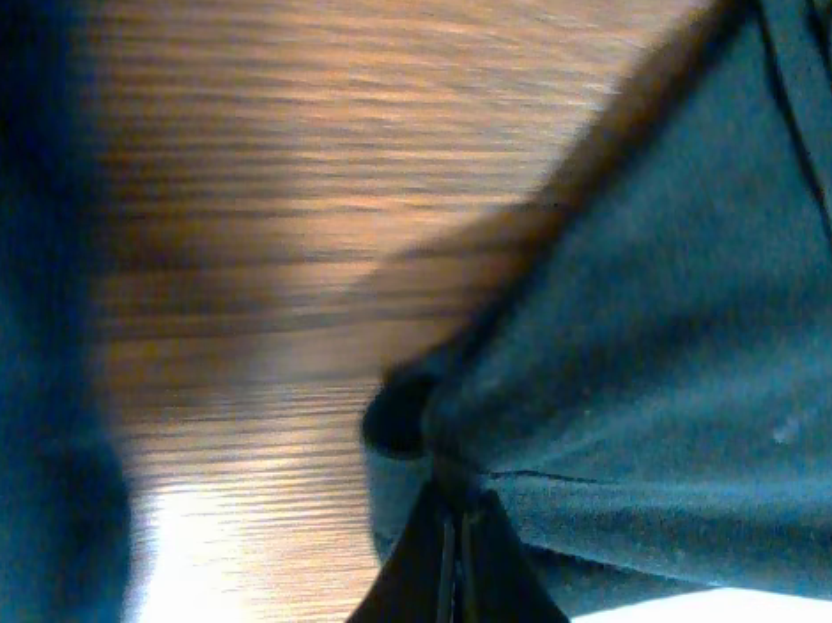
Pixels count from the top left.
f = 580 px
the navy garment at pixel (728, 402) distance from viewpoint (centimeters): 11
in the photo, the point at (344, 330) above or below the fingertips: above
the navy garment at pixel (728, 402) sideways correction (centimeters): 5 right
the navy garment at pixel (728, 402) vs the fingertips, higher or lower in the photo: higher
